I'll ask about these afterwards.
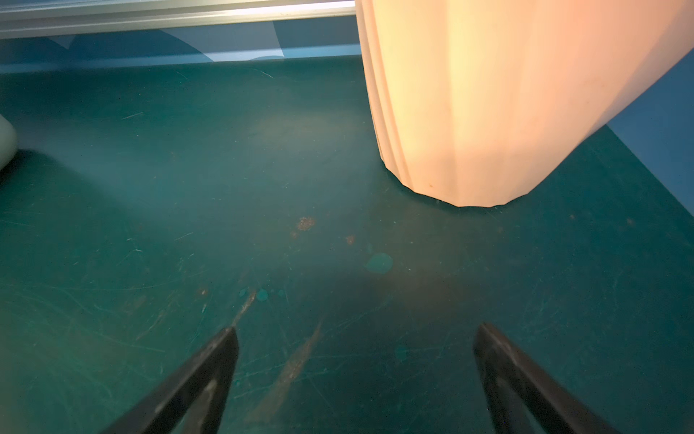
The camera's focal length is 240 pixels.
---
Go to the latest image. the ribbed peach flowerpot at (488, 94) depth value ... 11.6 centimeters.
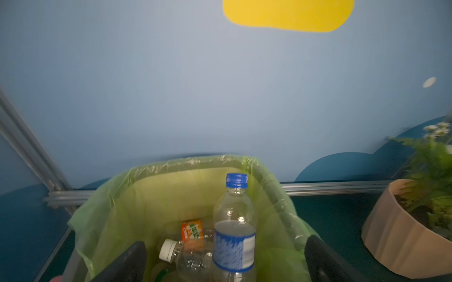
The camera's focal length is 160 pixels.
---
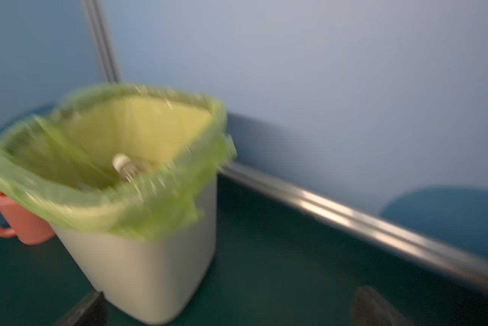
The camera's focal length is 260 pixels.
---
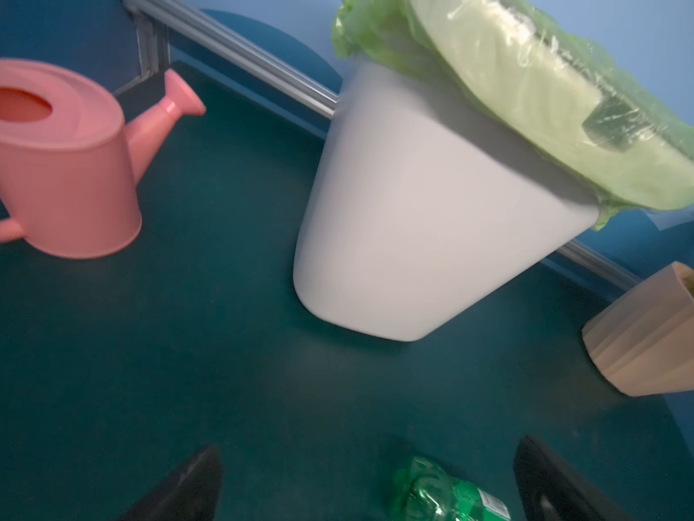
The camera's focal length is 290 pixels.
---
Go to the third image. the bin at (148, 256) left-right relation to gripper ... Left.
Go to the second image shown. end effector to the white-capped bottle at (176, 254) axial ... 11.9 centimeters.
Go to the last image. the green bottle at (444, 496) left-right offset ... 7.3 centimeters right.
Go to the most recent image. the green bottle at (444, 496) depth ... 25.4 centimeters.
